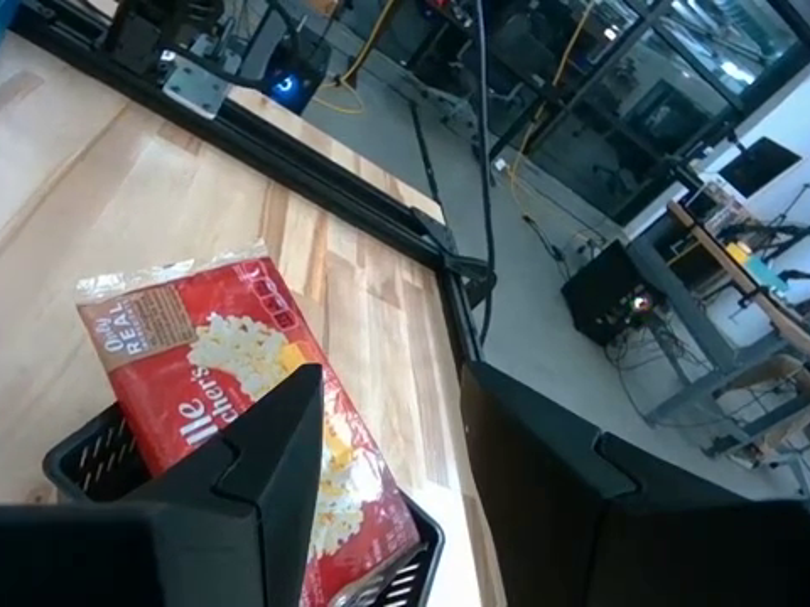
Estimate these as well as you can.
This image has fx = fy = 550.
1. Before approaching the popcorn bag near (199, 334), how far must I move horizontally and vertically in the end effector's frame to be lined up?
7.8 cm left, then 4.1 cm down.
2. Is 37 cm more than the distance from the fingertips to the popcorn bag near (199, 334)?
Yes.
